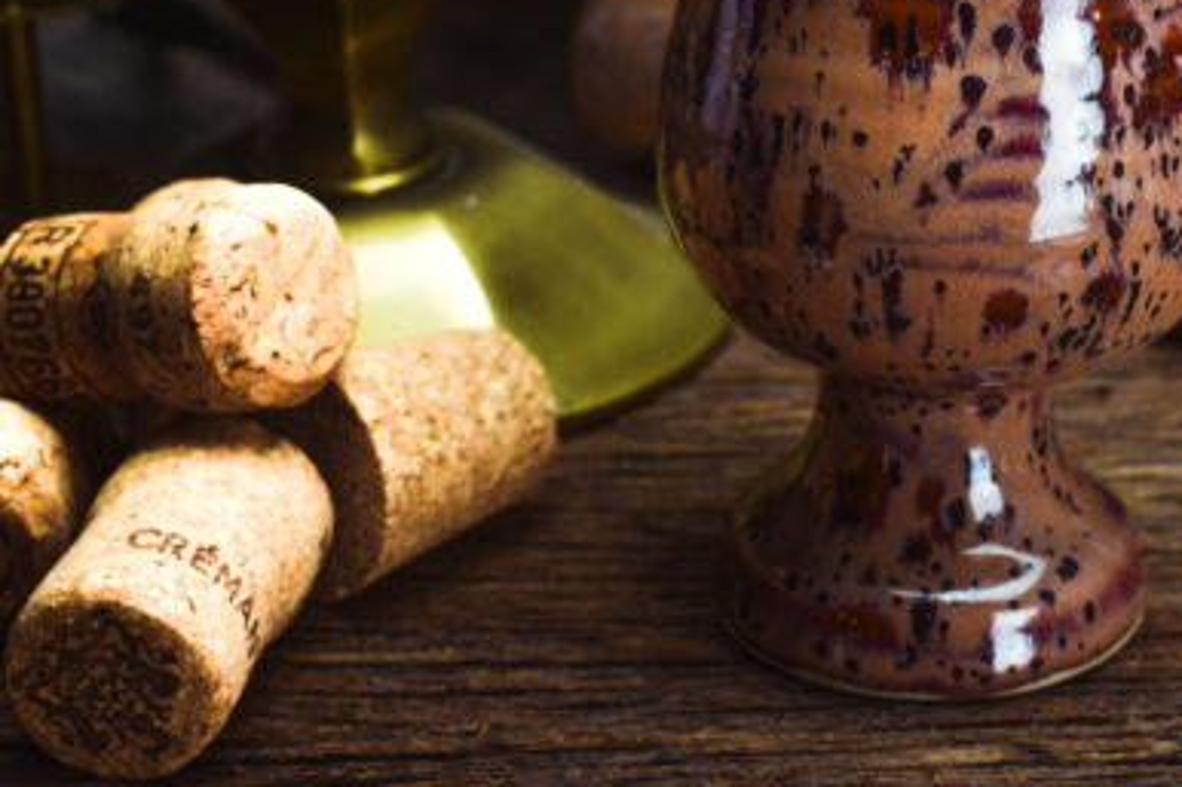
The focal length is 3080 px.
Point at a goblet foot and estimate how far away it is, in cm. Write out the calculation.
Location: (932, 549)
Edge pixels: (730, 537), (1140, 561)
Size in the image = √((1140 - 730)² + (561 - 537)²) = 411 px
Physical size ≈ 5.9 cm
Distance = focal length · physical size / size in the image = 3080 · 5.9 / 411 = 44.2 cm
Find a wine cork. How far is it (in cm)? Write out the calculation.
Location: (424, 445)
Edge pixels: (319, 577), (528, 353)
Size in the image = √((528 - 319)² + (577 - 353)²) = 306 px
Physical size ≈ 4.5 cm
Distance = focal length · physical size / size in the image = 3080 · 4.5 / 306 = 45.3 cm
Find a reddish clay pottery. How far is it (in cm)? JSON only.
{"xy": [947, 136], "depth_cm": 40.7}
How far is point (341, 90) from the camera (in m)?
0.505
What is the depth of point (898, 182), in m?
0.408
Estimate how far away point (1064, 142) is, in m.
0.410
